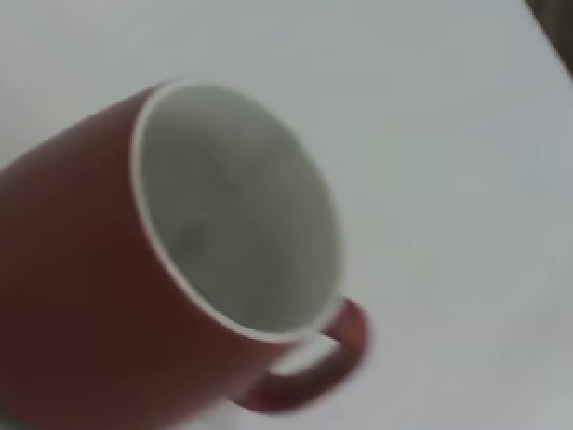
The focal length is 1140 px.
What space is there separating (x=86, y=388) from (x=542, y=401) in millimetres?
294

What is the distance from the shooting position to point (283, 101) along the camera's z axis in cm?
47.8

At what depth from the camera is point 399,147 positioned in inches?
20.83

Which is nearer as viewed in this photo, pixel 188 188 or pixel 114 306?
pixel 114 306

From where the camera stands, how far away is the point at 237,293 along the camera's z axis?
330mm

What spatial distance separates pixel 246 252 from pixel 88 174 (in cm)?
7.0

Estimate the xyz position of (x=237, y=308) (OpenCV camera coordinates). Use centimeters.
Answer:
(-1.4, 2.6, 32.5)

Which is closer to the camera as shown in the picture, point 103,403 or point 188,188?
point 103,403

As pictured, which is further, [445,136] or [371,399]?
[445,136]

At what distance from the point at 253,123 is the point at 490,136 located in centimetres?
31.2

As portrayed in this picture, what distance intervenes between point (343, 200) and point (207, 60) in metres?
0.083

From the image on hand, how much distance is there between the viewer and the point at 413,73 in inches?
22.47

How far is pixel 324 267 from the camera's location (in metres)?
0.312

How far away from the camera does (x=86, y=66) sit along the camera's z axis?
1.313 ft

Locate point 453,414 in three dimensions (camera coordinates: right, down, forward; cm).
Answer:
(6.9, 8.3, 47.3)

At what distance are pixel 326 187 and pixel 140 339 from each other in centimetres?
7.3

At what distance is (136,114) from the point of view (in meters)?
0.276

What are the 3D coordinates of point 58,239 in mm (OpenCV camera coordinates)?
(-55, 6, 278)

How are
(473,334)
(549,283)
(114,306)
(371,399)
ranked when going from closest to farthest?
1. (114,306)
2. (371,399)
3. (473,334)
4. (549,283)

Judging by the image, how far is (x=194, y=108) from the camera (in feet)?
1.001

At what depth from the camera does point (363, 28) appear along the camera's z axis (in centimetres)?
55.2

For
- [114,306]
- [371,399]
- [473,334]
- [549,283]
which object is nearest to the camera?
[114,306]

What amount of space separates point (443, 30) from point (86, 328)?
385 mm
